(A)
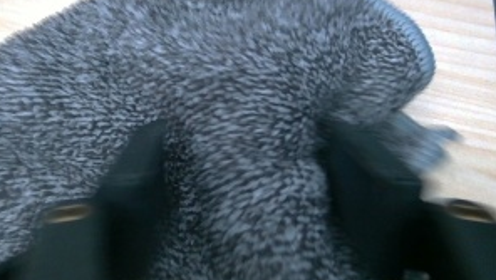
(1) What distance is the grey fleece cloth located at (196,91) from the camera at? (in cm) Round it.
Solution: ~9 centimeters
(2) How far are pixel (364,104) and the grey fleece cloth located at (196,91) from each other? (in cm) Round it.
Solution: ~4 centimeters
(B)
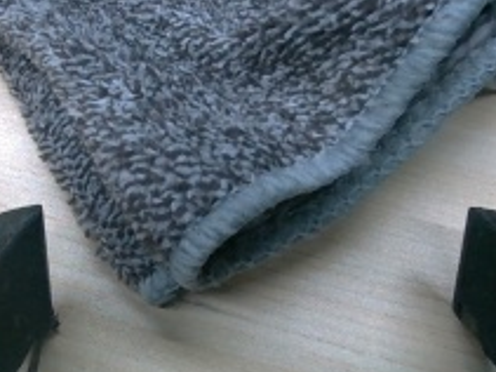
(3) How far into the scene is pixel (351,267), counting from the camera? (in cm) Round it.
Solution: ~11 centimeters
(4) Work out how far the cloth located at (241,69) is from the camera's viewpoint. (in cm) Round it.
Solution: ~9 centimeters
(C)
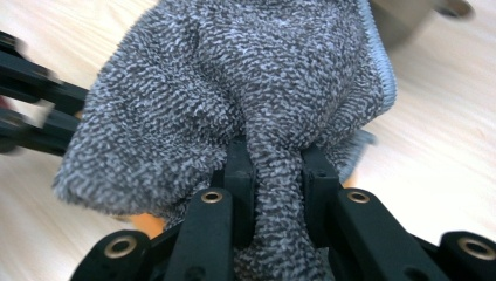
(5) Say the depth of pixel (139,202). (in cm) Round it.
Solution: ~8 centimeters
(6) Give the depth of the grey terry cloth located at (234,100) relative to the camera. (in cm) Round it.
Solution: ~9 centimeters
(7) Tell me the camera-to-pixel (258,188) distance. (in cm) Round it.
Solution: ~8 centimeters
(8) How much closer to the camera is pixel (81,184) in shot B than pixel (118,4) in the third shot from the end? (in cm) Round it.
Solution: 2 centimeters
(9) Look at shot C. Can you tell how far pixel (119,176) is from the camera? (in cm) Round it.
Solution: ~8 centimeters
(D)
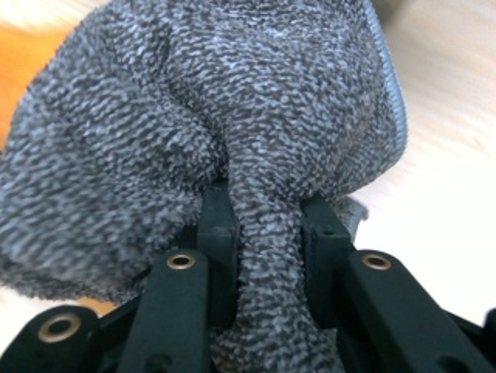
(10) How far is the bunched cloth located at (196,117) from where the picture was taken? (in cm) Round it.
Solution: ~9 centimeters
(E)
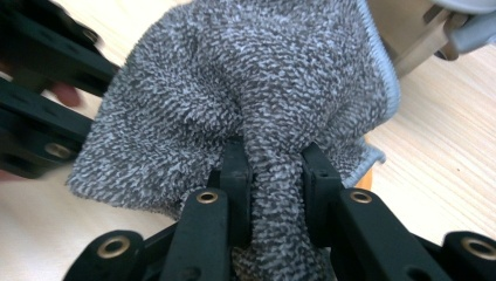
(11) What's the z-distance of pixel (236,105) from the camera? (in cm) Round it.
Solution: ~9 centimeters
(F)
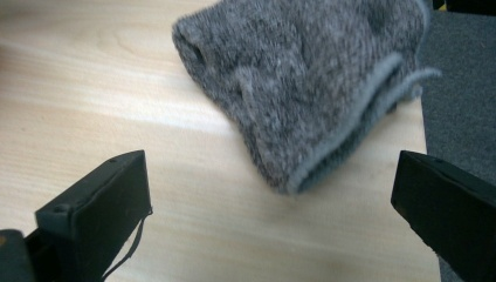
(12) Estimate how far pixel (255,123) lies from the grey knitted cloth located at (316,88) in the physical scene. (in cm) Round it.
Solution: ~3 centimeters
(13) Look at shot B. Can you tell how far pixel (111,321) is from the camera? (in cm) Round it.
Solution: ~10 centimeters
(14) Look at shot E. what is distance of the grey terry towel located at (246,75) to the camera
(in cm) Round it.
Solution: ~8 centimeters
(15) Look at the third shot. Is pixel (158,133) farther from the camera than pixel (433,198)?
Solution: No
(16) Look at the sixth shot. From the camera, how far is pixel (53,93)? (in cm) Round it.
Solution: ~17 centimeters
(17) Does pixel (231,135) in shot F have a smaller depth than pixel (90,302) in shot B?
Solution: No
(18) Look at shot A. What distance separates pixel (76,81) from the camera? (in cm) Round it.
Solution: ~9 centimeters
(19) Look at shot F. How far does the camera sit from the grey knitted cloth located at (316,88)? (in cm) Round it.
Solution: ~12 centimeters
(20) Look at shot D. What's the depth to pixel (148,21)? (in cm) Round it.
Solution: ~9 centimeters
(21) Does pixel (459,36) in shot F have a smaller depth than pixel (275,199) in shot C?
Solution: No
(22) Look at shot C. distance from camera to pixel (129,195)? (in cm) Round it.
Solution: ~8 centimeters
